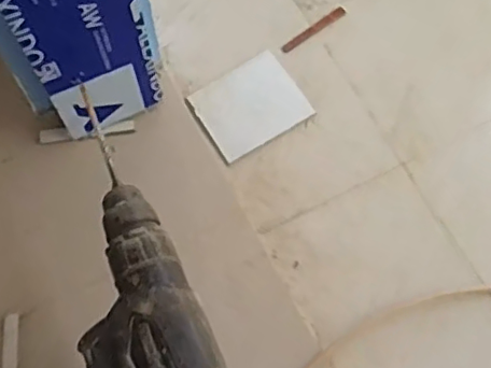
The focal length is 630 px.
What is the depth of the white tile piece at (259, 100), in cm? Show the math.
Edge pixels: (206, 131), (293, 80)
Real size ≈ 11.1 cm
Size in pixels = √((293 − 206)² + (131 − 80)²) = 101 px
Depth = focal length × real size ÷ size in pixels = 630 × 11.1 ÷ 101 = 69.2 cm
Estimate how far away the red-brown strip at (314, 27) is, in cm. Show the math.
Edge pixels: (281, 50), (344, 9)
Real size ≈ 8.9 cm
Size in pixels = √((344 − 281)² + (50 − 9)²) = 75 px
Depth = focal length × real size ÷ size in pixels = 630 × 8.9 ÷ 75 = 74.8 cm
